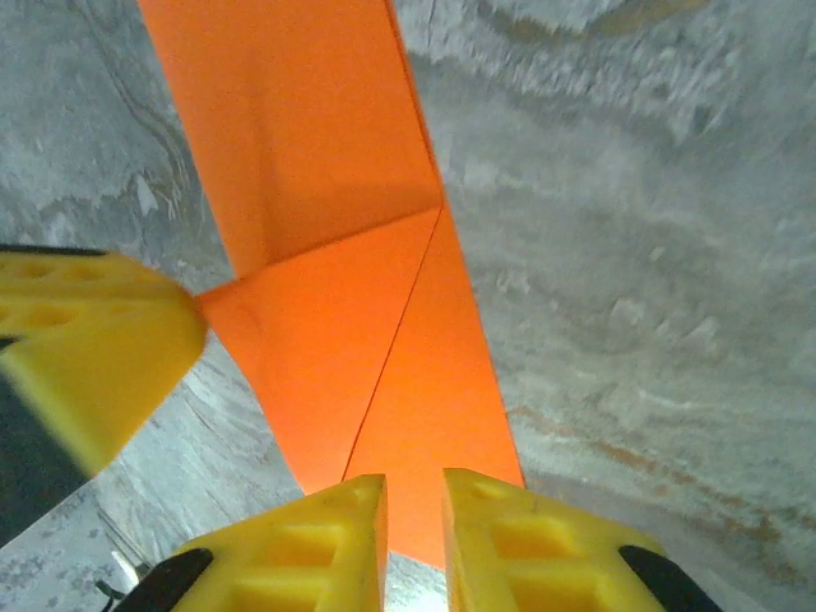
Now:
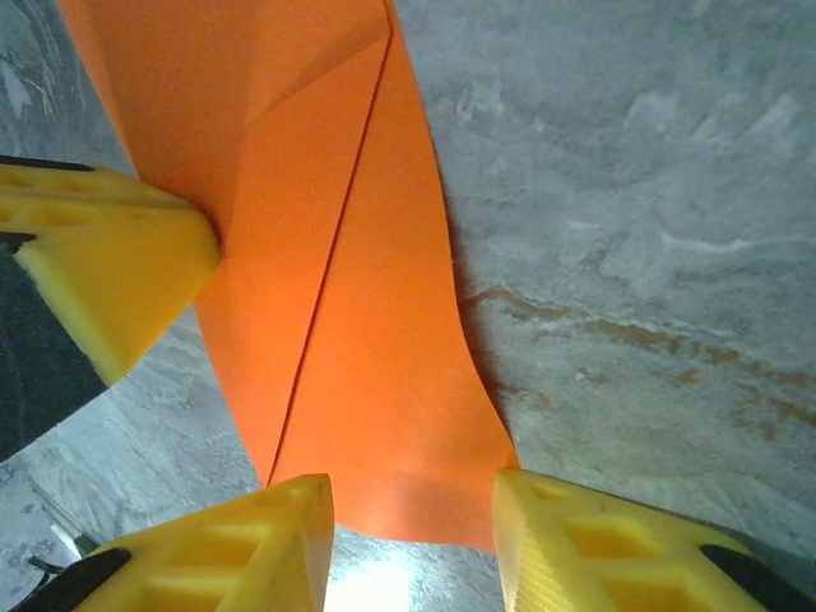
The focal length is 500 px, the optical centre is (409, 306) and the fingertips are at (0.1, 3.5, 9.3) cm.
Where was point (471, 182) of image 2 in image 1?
[506, 333]
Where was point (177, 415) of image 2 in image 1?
[253, 467]
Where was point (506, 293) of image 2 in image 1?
[531, 413]
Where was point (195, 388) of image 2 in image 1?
[273, 447]
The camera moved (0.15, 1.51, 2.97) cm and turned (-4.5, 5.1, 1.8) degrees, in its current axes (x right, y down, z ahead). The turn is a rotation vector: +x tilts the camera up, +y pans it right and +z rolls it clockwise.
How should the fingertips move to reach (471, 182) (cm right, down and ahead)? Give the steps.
Same point in image 1: (506, 333)
Lens distortion: small
With the camera's turn undone = (506, 333) rotated by (4.5, -5.1, -1.8) degrees = (461, 291)
Disparity in y = 291 - 182 = 109 px
Pixels from centre = 291 - 306 = -15 px
Depth = (focal length * move down - pixels from centre * move ahead) / disparity = (500 * 1.51 - (-15) * 2.97) / 109 = (755 - (-44.55)) / 109 = 799.55 / 109 = 7.3 cm
Right of the camera = (x - centre x) * depth / focal length = (471 - 409) * 7.3 / 500 = 0.9 cm
Down from the camera = (y - centre y) * depth / focal length = (182 - 306) * 7.3 / 500 = -1.8 cm
Offset = (right, down, depth) - fingertips = (0.9, -1.8, 7.3) - (0.1, 3.5, 9.3) = (0.8, -5.3, -2.0) cm
Is that point where the fingertips would close? no
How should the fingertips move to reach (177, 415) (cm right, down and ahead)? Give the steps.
Same point in image 1: (253, 467)
Lens distortion: small
With the camera's turn undone = (253, 467) rotated by (4.5, -5.1, -1.8) degrees = (211, 435)
Disparity in x = 211 - 177 = 34 px
Pixels from centre = 211 - 409 = -198 px
Depth = (focal length * move right - pixels from centre * move ahead) / disparity = (500 * 0.15 - (-198) * 2.97) / 34 = (75 - (-588.06)) / 34 = 663.06 / 34 = 19.5 cm
Right of the camera = (x - centre x) * depth / focal length = (177 - 409) * 19.5 / 500 = -9.0 cm
Down from the camera = (y - centre y) * depth / focal length = (415 - 306) * 19.5 / 500 = 4.3 cm
Offset = (right, down, depth) - fingertips = (-9.0, 4.3, 19.5) - (0.1, 3.5, 9.3) = (-9.1, 0.8, 10.2) cm
Is that point where the fingertips would close? no
